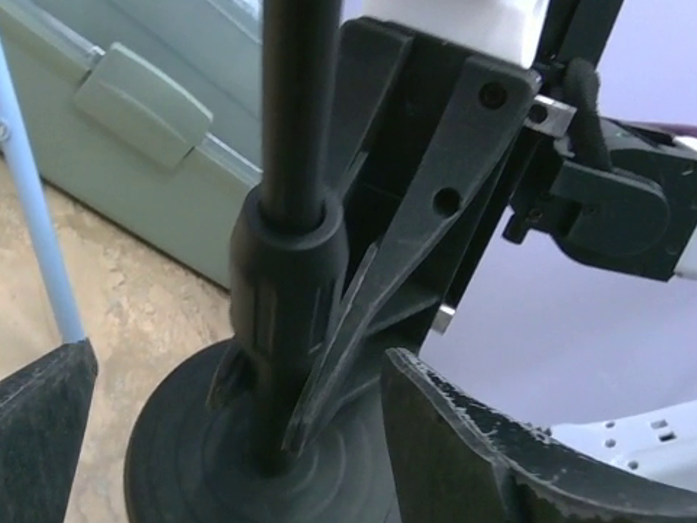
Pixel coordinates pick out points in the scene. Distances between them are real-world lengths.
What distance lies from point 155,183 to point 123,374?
0.521ft

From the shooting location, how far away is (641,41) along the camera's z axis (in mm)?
614

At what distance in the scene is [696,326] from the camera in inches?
25.67

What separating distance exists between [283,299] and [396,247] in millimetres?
62

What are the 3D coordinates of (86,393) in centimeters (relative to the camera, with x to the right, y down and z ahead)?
(-5.9, 3.0, 13.5)

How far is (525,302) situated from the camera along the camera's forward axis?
68.7cm

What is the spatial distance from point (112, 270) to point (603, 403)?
52.0 cm

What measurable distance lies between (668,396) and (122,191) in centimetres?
56.8

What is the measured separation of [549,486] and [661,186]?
237 mm

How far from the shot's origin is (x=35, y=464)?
0.338 feet

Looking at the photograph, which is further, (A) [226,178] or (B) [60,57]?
(A) [226,178]

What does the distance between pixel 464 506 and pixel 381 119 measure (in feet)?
0.437

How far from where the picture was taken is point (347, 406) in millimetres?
233

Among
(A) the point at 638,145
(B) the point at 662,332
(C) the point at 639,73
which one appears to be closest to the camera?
(A) the point at 638,145

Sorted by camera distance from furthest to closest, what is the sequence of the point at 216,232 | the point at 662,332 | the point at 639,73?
1. the point at 662,332
2. the point at 639,73
3. the point at 216,232

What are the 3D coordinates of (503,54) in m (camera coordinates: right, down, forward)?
(0.048, -0.066, 0.206)

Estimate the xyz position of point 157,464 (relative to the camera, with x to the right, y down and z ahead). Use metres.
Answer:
(-0.066, 0.070, 0.209)

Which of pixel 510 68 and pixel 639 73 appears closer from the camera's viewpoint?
pixel 510 68

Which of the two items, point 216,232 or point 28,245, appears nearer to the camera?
point 28,245

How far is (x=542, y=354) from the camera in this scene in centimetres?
69.5

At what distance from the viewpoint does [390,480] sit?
22.7 cm

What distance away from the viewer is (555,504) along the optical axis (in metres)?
0.064

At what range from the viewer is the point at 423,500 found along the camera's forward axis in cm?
11.0
